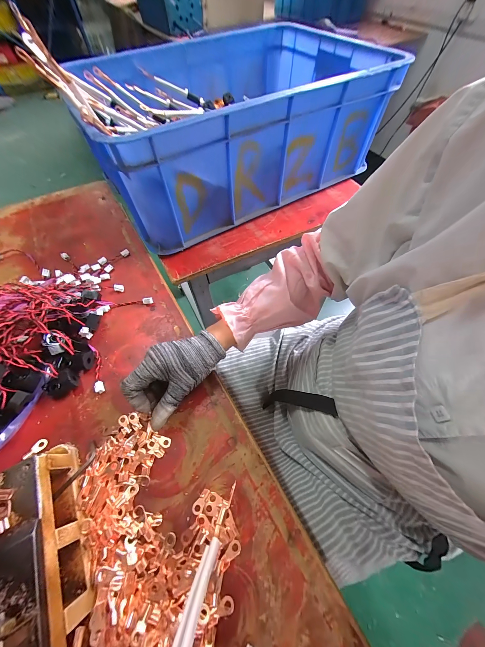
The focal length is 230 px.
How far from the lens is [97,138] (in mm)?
298

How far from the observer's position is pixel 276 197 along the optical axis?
1.652 ft

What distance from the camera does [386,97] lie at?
0.435m

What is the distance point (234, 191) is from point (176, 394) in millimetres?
387

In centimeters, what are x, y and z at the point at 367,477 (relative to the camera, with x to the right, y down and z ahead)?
(17.6, 21.7, 32.4)

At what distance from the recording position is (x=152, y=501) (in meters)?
0.257

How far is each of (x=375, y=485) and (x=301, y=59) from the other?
0.935 meters

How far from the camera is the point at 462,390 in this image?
0.159m

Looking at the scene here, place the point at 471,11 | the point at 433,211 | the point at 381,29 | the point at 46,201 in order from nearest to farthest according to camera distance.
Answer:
the point at 433,211
the point at 46,201
the point at 471,11
the point at 381,29

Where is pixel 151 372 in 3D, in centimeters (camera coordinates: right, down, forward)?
(-10.3, 5.5, 26.0)

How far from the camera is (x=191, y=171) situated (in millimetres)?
373

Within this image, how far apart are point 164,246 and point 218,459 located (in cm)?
38.1

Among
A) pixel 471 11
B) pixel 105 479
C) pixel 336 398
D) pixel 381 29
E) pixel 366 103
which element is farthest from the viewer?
pixel 381 29

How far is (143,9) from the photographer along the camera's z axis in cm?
168.2

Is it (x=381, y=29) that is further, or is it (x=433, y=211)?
(x=381, y=29)

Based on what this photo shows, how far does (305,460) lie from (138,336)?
0.347 m

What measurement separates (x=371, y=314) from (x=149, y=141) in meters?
0.354

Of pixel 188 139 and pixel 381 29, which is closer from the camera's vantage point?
pixel 188 139

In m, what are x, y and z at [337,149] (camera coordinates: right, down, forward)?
(0.199, -0.364, 0.482)

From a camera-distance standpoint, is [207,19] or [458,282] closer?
[458,282]

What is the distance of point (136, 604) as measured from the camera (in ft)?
0.701

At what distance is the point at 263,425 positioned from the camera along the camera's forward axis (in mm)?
489

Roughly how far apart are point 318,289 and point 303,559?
0.994ft
